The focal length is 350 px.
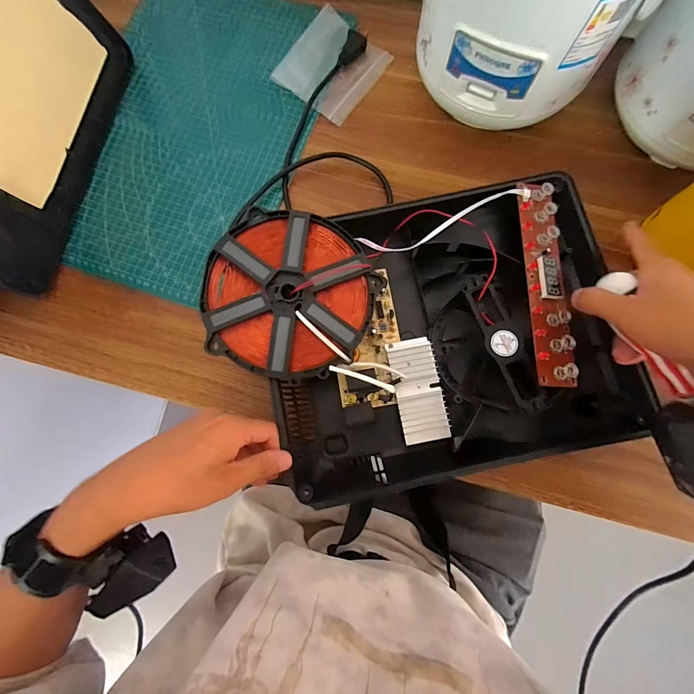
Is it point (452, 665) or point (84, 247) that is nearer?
point (452, 665)

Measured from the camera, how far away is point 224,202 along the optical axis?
0.42m

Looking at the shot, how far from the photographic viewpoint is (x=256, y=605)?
263 mm

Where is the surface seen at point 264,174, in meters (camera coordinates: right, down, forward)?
(-0.101, -0.211, 0.428)

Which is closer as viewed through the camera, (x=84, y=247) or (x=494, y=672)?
(x=494, y=672)

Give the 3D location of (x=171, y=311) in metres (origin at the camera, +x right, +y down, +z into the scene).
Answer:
(-0.201, -0.040, 0.401)

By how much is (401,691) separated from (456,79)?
21.66 inches

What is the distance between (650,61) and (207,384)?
57.9cm

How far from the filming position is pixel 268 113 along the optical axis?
1.462 ft

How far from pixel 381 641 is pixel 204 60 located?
0.68 m

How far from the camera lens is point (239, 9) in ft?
1.58

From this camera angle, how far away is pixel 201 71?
0.46m

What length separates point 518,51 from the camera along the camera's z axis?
0.33 meters

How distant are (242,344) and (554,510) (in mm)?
521

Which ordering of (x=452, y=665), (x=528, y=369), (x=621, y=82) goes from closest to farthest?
(x=452, y=665) → (x=528, y=369) → (x=621, y=82)

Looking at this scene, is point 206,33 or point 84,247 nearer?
point 84,247

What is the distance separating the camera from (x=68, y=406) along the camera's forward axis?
0.67 m

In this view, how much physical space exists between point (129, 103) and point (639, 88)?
60.1 centimetres

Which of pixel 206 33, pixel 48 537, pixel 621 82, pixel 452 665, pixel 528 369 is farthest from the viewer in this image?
pixel 206 33

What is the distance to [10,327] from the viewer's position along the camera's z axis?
1.300 feet

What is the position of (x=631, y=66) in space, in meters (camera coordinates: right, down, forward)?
(0.316, -0.311, 0.388)

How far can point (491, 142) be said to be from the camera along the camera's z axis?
0.43 m

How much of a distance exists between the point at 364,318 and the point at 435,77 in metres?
0.29
